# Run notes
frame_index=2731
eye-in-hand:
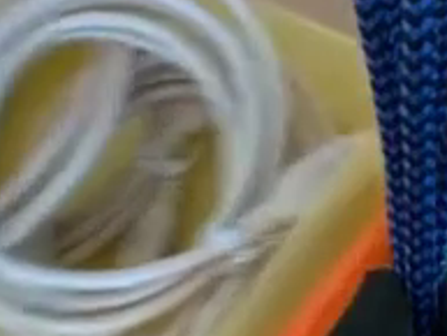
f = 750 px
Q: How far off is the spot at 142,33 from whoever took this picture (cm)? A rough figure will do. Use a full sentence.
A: The distance from the camera to the spot at 142,33 is 28 centimetres.
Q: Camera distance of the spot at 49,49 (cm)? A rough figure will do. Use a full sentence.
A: From the lens, the spot at 49,49 is about 30 centimetres away.
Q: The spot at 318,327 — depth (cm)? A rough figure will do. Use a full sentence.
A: The spot at 318,327 is at a depth of 21 centimetres.
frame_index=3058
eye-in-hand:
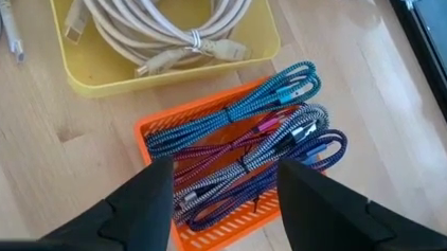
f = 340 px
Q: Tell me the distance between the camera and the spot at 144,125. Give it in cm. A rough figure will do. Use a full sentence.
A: The spot at 144,125 sits 25 centimetres from the camera.
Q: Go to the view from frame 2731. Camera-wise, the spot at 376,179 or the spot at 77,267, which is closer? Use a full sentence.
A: Weighing the spot at 376,179 against the spot at 77,267 for camera distance, the nearer is the spot at 376,179.
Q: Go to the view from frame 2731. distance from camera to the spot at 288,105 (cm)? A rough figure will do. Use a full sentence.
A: The spot at 288,105 lies at roughly 26 centimetres from the camera.
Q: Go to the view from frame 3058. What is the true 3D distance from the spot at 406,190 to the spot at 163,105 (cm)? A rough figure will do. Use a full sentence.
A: The distance of the spot at 406,190 from the spot at 163,105 is about 33 centimetres.
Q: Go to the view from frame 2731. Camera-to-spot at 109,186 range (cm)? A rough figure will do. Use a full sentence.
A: The distance from the camera to the spot at 109,186 is 32 centimetres.
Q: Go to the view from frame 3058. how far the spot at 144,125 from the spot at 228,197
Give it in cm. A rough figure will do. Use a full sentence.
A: Going straight from the spot at 144,125 to the spot at 228,197 covers 10 centimetres.
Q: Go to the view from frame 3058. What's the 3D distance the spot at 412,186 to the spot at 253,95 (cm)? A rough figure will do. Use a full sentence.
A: The distance from the spot at 412,186 to the spot at 253,95 is 28 centimetres.
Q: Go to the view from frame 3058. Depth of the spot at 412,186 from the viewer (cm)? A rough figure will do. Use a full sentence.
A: Seen from the camera, the spot at 412,186 lies at a depth of 46 centimetres.
